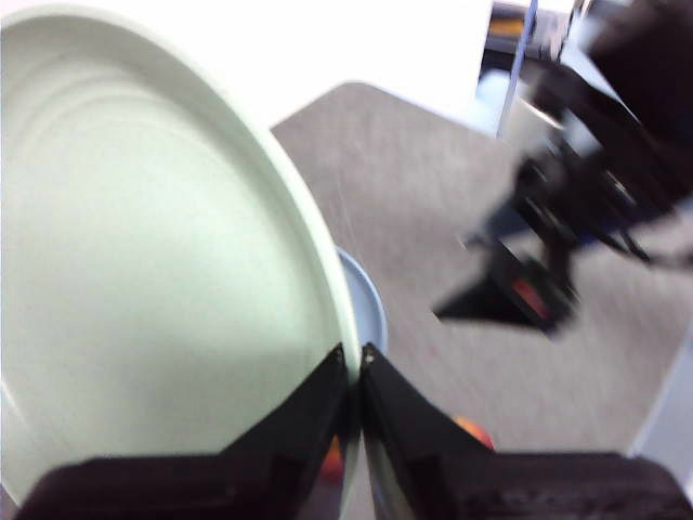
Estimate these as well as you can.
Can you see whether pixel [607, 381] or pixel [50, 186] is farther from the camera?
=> pixel [607, 381]
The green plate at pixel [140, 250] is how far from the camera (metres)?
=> around 0.164 m
